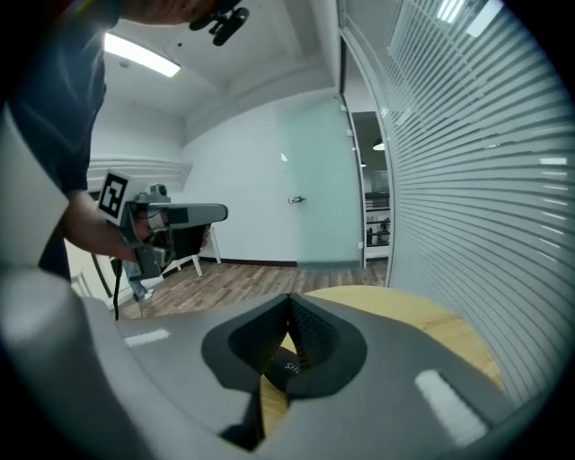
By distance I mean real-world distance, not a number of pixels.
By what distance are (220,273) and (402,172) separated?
8.344 ft

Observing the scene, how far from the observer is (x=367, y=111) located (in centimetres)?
135.4

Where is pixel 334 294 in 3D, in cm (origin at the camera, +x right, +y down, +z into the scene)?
(16.2, 23.5, 43.7)

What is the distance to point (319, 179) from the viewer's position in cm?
162.6

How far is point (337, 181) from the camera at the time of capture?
1565mm

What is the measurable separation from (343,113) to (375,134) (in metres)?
0.748

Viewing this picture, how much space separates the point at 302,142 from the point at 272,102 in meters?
0.802

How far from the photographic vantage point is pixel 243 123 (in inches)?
67.72

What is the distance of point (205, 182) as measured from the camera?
7.241ft

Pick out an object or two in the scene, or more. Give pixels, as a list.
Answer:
- case (290, 366)

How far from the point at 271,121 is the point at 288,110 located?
0.930 feet

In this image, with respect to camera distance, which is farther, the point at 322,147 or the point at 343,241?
the point at 343,241

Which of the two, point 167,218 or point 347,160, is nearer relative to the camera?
point 167,218

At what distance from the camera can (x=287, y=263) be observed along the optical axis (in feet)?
6.797

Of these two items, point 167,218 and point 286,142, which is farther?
point 286,142

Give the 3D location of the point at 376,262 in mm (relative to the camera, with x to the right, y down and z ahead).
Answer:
(1289, 515, 1754)

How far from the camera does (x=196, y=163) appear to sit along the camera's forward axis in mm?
2174

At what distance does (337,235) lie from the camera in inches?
68.14
